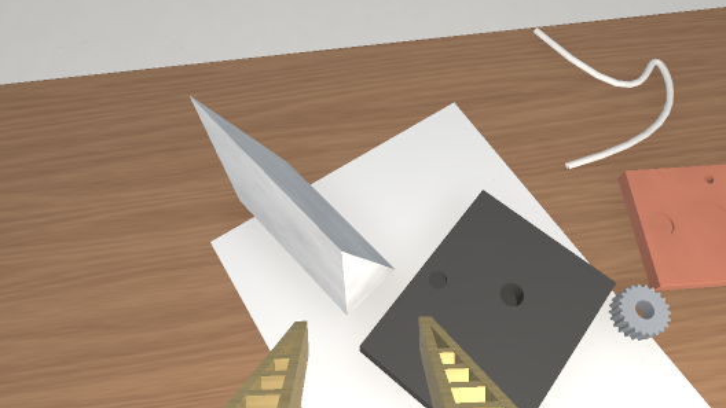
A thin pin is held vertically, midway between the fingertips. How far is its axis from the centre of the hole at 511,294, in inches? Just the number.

6

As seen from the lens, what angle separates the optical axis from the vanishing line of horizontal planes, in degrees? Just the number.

68

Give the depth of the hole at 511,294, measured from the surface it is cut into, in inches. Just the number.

1

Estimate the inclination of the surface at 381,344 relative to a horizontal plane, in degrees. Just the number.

0

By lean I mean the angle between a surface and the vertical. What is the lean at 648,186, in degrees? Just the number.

90

